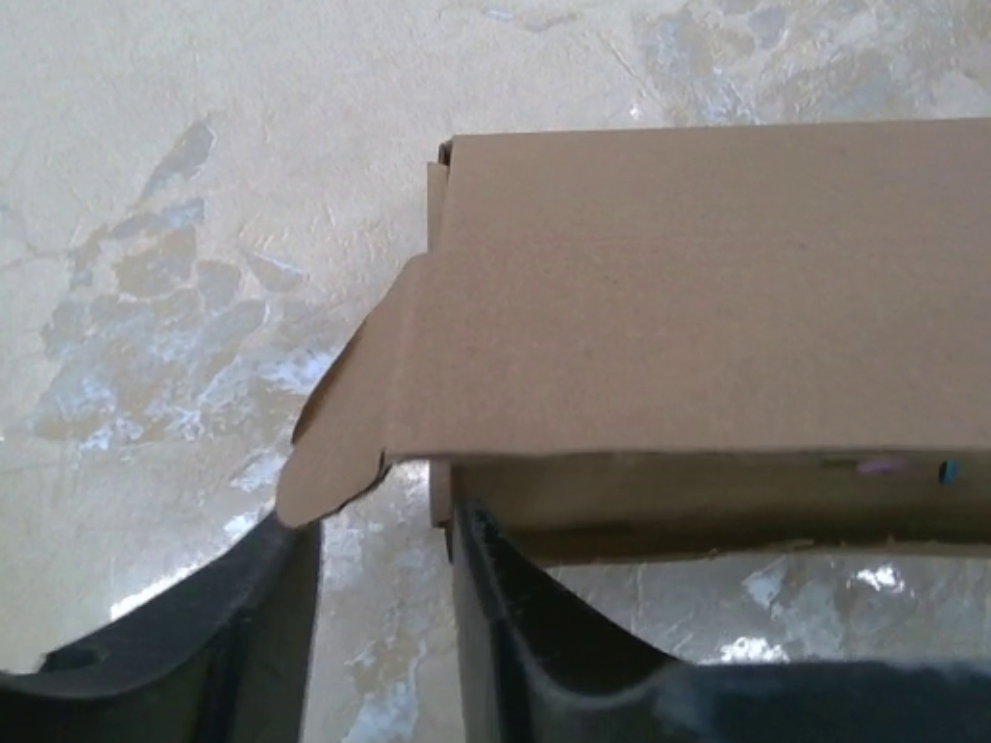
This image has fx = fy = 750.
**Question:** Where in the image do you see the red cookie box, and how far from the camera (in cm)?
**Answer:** I'd need a view that shows the red cookie box, and this one doesn't.

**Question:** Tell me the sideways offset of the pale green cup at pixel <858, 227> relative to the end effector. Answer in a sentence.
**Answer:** I can't find the pale green cup in this picture.

